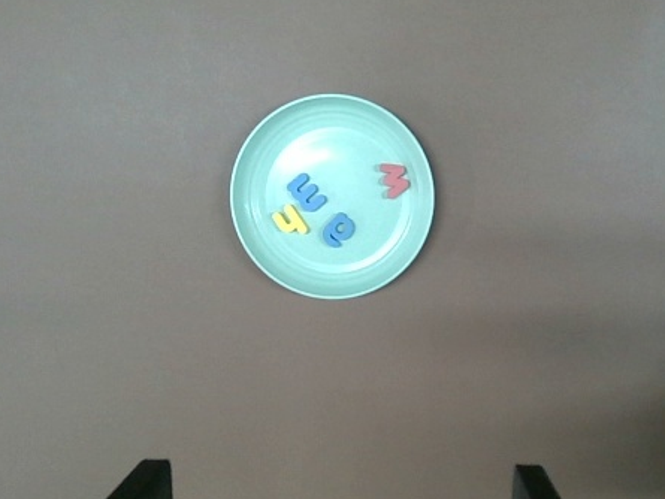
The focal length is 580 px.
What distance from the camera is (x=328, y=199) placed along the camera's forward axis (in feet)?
1.926

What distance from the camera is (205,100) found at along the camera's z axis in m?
0.591

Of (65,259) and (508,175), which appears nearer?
(508,175)

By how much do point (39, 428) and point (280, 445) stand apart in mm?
266

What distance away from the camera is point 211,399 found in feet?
2.082

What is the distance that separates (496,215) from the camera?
58.4cm

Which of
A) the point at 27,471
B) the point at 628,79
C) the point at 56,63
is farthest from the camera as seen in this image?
the point at 27,471

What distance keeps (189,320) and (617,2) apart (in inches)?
21.12

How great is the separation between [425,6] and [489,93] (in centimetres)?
10.3

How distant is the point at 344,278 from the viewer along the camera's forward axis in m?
0.590

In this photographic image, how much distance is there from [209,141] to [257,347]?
0.218 meters

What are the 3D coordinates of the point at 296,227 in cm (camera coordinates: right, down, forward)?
(-3.5, -2.1, 59.2)

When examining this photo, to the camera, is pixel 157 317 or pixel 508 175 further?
pixel 157 317

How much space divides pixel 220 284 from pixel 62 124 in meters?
0.223

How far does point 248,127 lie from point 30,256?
267 mm

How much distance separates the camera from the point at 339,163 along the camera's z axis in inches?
22.88

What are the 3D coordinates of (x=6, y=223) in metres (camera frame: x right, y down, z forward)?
(-0.335, -0.026, 0.625)

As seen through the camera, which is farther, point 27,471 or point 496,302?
point 27,471

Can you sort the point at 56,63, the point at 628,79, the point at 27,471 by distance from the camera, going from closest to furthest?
the point at 628,79, the point at 56,63, the point at 27,471

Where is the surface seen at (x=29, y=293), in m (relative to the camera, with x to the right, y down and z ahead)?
(-0.318, 0.047, 0.634)

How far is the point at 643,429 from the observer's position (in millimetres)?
603

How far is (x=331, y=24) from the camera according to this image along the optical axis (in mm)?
571

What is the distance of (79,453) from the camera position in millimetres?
655
